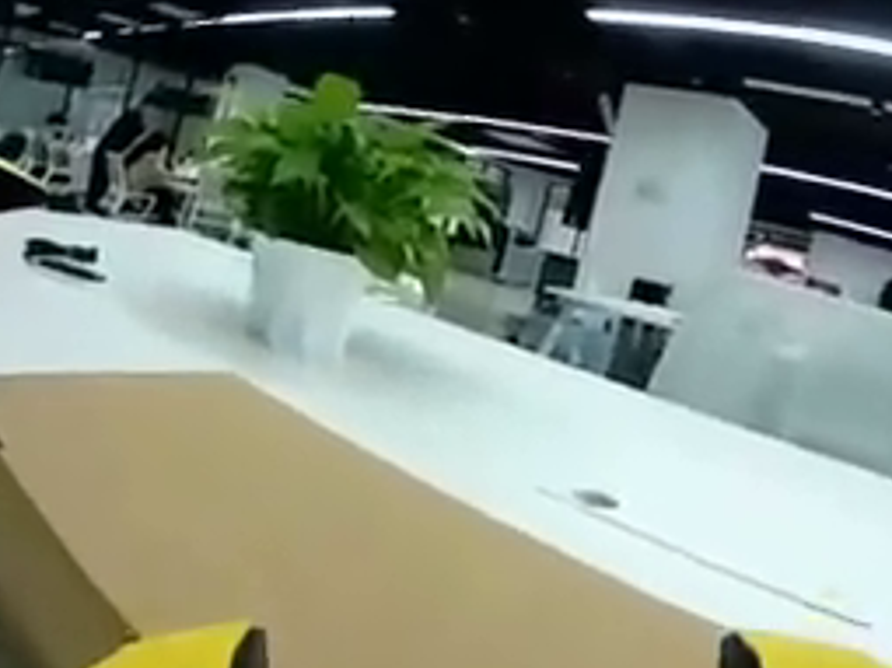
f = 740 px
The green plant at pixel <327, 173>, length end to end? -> 311mm
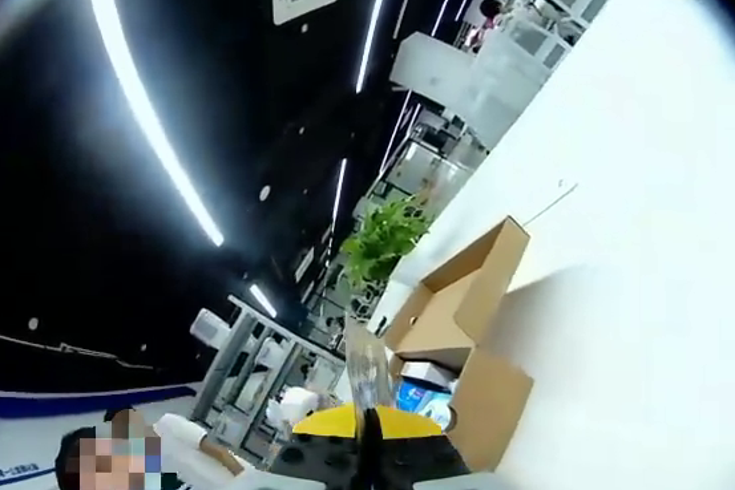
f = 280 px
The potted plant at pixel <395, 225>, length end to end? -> 368mm
